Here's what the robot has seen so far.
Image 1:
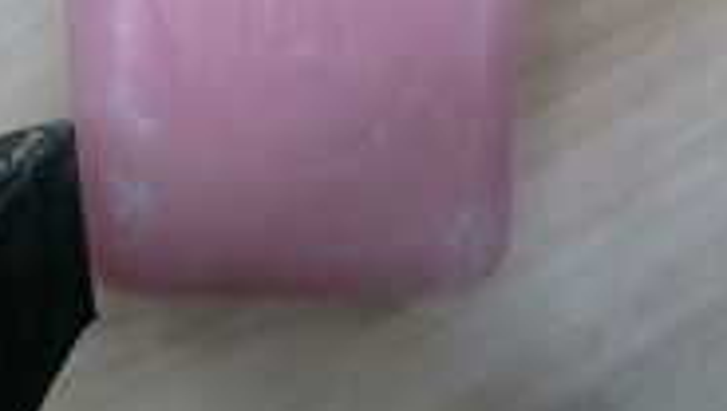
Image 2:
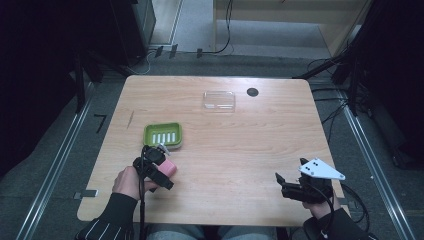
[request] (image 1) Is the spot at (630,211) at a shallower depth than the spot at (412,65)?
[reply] No.
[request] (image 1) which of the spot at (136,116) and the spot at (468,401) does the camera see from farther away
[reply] The spot at (468,401).
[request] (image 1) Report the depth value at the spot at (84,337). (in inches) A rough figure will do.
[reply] Around 5 inches.
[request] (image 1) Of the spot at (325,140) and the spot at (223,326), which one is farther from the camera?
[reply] The spot at (223,326).
